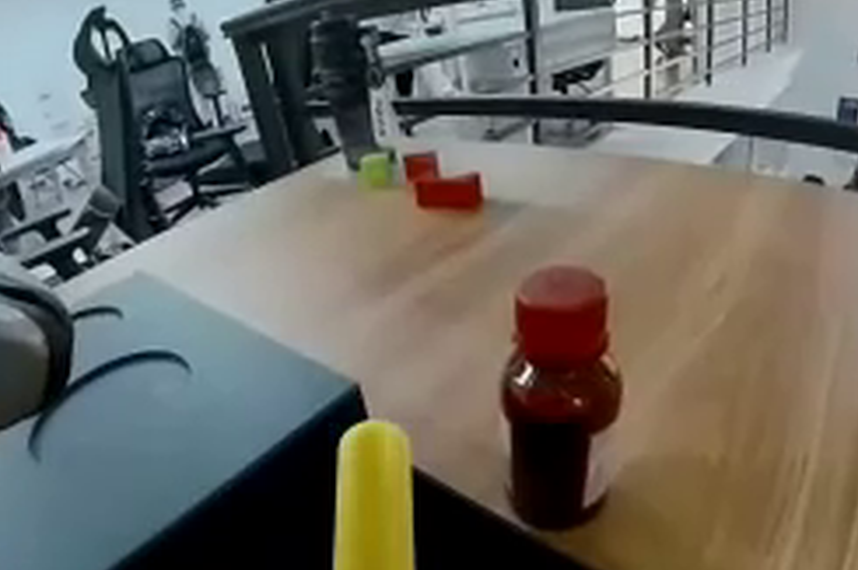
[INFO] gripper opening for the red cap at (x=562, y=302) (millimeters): 29
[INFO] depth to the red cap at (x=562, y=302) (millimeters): 159
